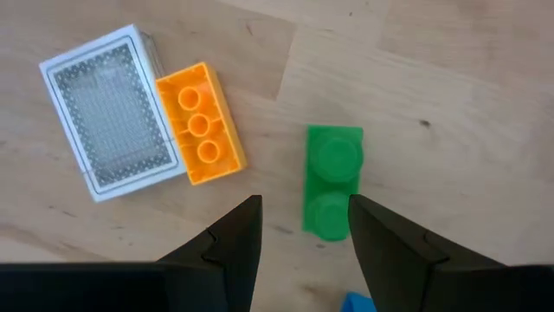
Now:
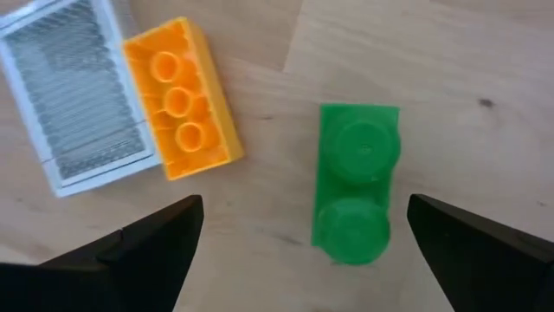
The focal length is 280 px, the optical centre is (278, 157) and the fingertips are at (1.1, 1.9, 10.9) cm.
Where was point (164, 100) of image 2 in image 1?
[188, 124]
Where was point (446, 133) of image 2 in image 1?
[397, 145]
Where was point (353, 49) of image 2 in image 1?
[328, 84]
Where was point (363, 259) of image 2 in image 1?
[342, 236]
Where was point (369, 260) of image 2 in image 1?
[344, 237]
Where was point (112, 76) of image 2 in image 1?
[144, 105]
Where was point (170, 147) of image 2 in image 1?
[192, 159]
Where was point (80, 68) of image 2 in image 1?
[118, 98]
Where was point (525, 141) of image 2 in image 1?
[452, 150]
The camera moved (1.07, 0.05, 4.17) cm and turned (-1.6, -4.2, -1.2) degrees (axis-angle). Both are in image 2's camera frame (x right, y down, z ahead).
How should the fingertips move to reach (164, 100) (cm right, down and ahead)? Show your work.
Match in image 1: (188, 124)
Lens distortion: small
Without the rotation = (188, 124) rotated by (1.6, 4.2, 1.2) degrees = (211, 115)
Shift in x = 211 - 164 = 47 px
Pixels from centre = 211 - 278 = -67 px
Depth = (focal length * move right - pixels from centre * move ahead) / shift = (280 * 1.07 - (-67) * 4.17) / 47 = (299.6 - (-279.39)) / 47 = 578.99 / 47 = 12.3 cm
Right of the camera = (x - centre x) * depth / focal length = (164 - 278) * 12.3 / 280 = -5.0 cm
Down from the camera = (y - centre y) * depth / focal length = (100 - 157) * 12.3 / 280 = -2.5 cm
From the fingertips = (right, down, depth) - fingertips = (-5.0, -2.5, 12.3) - (1.1, 1.9, 10.9) = (-6.1, -4.4, 1.4) cm
Between the fingers? no
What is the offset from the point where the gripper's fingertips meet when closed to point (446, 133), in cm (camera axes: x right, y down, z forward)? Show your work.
Match in image 1: (397, 145)
Lens distortion: small
Without the rotation = (397, 145) rotated by (1.6, 4.2, 1.2) degrees = (423, 139)
Shift in x = 423 - 446 = -23 px
Pixels from centre = 423 - 278 = 145 px
Depth = (focal length * move right - pixels from centre * move ahead) / shift = (280 * 1.07 - 145 * 4.17) / (-23) = (299.6 - 604.65) / (-23) = -305.05 / (-23) = 13.3 cm
Right of the camera = (x - centre x) * depth / focal length = (446 - 278) * 13.3 / 280 = 8.0 cm
Down from the camera = (y - centre y) * depth / focal length = (133 - 157) * 13.3 / 280 = -1.1 cm
From the fingertips = (right, down, depth) - fingertips = (8.0, -1.1, 13.3) - (1.1, 1.9, 10.9) = (6.9, -3.0, 2.4) cm
Between the fingers? no
